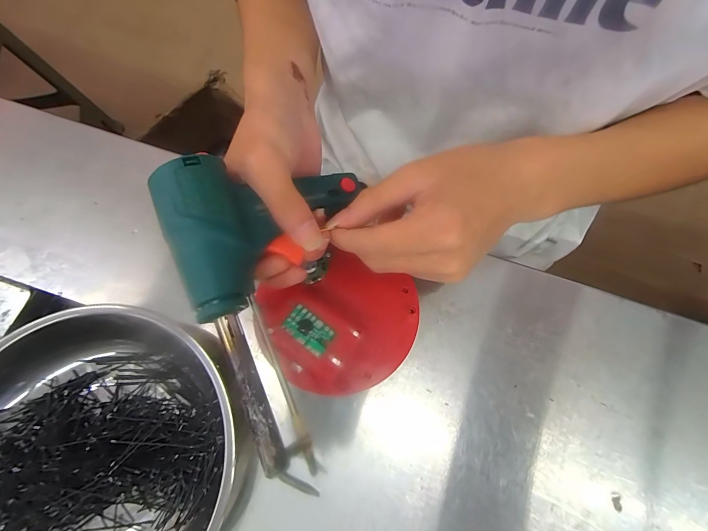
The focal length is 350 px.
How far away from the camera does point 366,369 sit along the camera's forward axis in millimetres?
260

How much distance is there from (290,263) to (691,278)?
54.00 inches

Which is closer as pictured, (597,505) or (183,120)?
(597,505)

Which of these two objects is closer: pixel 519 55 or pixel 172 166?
pixel 172 166

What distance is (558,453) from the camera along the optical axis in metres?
0.244

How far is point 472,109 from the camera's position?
0.955ft

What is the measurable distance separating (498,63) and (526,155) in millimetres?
78

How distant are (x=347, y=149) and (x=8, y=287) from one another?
0.313 metres

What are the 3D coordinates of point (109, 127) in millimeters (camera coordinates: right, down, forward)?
(-773, -436, 1123)

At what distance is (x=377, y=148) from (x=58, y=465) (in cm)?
33.9

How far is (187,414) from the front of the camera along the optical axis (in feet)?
0.801

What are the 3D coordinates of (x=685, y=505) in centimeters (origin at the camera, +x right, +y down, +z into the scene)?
(21.8, 15.8, 23.3)

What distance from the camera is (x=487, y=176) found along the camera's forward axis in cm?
20.7

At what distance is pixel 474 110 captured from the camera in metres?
0.291

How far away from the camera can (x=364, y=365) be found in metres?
0.261

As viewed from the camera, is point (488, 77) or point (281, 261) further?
point (488, 77)

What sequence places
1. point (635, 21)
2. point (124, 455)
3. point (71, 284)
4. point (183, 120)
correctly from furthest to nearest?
1. point (183, 120)
2. point (71, 284)
3. point (124, 455)
4. point (635, 21)

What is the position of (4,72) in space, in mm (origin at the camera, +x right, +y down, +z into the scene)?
(-820, -452, 833)

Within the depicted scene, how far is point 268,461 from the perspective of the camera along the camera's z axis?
17.5 cm

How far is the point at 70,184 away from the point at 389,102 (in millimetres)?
292

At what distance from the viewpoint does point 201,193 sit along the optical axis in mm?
192

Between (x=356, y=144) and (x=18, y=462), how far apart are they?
0.363 meters

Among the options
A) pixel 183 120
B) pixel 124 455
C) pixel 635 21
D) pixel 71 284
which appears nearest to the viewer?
pixel 635 21
